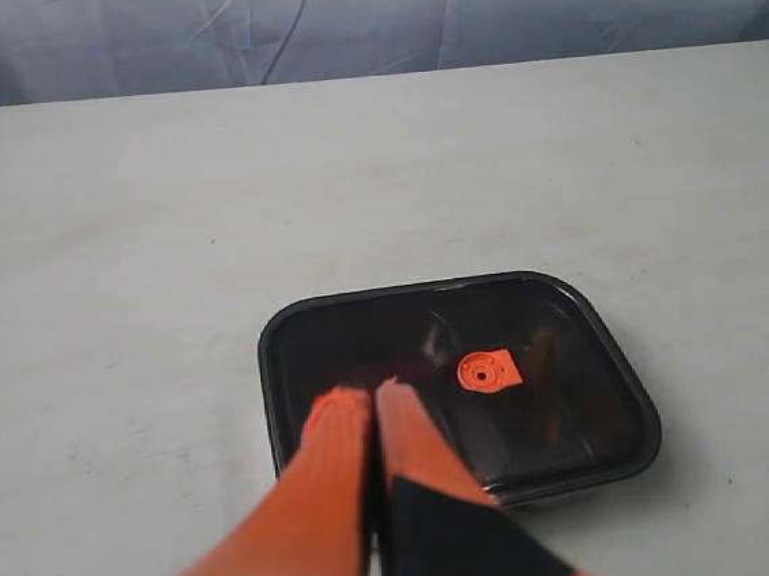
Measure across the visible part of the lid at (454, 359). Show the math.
Actual span ≈ 11.8 cm
Endpoints: (444, 280), (468, 464)
Apparent span = √((468 − 444)² + (464 − 280)²) = 186 px
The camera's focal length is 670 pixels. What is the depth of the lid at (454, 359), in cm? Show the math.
Depth = focal length × actual span / apparent span = 670 × 11.8 / 186 = 42.5 cm
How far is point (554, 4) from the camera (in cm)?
86.1
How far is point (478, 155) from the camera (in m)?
0.67
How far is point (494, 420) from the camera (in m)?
0.43
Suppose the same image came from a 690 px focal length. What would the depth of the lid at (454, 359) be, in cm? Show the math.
Depth = focal length × actual span / apparent span = 690 × 11.8 / 186 = 43.8 cm
